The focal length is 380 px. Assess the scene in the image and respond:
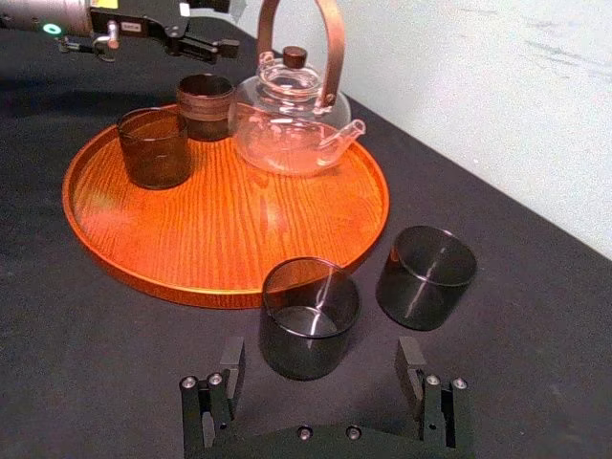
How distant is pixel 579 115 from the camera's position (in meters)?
0.374

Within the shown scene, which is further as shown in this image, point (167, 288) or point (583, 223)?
point (583, 223)

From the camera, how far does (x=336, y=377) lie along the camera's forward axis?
26.6 centimetres

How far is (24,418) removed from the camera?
223 mm

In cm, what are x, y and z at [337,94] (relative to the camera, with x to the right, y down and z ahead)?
(3.2, -15.5, 41.3)

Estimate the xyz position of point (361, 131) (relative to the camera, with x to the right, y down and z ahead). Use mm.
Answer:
(52, -101, 366)

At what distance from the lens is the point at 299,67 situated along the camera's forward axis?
39.8 cm

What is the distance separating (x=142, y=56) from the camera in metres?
0.645

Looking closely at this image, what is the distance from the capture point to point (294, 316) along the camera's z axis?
298mm

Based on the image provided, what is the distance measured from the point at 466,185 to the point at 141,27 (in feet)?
1.354

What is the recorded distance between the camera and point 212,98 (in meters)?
0.431

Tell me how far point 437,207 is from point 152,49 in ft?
1.914

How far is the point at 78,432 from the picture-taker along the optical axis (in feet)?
0.723

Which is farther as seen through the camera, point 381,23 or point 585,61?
point 381,23

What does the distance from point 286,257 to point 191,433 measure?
214mm

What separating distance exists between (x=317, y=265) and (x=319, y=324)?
0.170 feet

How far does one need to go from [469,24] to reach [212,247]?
386 mm

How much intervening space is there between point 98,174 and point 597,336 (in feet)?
1.629

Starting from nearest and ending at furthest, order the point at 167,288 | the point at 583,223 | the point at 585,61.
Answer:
the point at 167,288, the point at 585,61, the point at 583,223

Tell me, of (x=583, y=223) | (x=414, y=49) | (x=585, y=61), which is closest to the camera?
(x=585, y=61)

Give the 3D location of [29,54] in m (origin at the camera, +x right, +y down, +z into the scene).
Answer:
(-0.449, -0.292, 0.601)

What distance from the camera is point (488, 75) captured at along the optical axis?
1.435 feet

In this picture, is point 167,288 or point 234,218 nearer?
point 167,288
